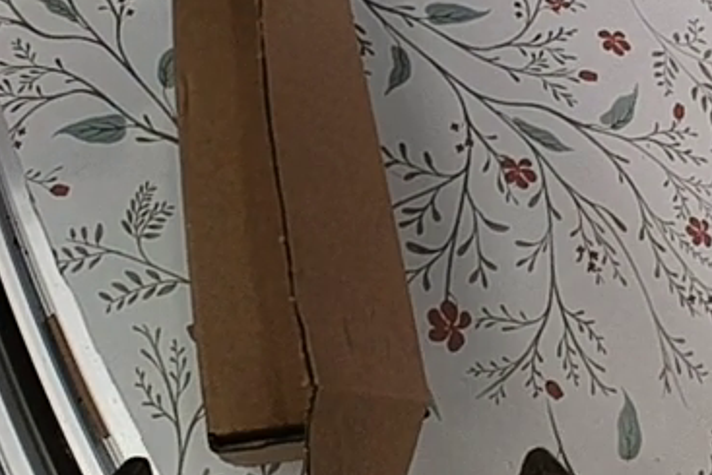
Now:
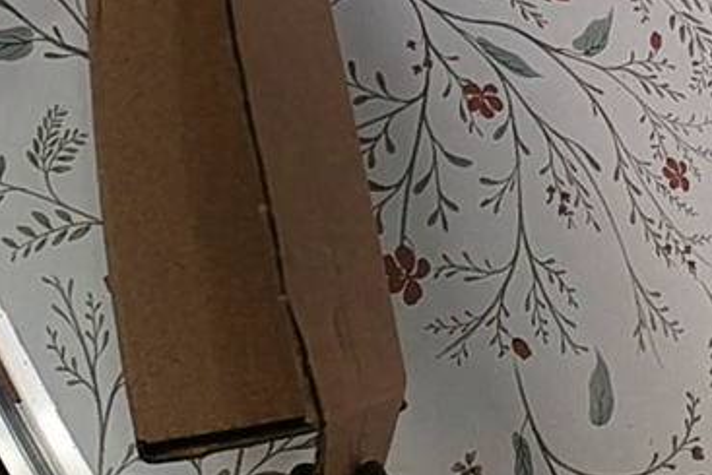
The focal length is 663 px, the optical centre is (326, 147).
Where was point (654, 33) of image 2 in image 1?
[677, 105]
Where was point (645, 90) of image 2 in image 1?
[668, 157]
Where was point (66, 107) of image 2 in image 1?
[156, 183]
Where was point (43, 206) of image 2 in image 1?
[135, 266]
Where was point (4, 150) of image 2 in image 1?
[102, 219]
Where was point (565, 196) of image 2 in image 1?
[593, 255]
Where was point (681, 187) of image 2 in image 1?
[704, 243]
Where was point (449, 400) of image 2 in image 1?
[488, 435]
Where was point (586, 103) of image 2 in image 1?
[613, 172]
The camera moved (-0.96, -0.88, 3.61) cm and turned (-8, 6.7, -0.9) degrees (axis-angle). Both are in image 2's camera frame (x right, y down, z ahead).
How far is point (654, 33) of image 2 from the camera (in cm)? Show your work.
Match in image 1: (677, 105)
Lens distortion: too large to triangulate
Depth ≈ 26.7 cm
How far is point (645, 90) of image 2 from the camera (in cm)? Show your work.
Match in image 1: (668, 157)
Lens distortion: too large to triangulate
Depth ≈ 25.6 cm
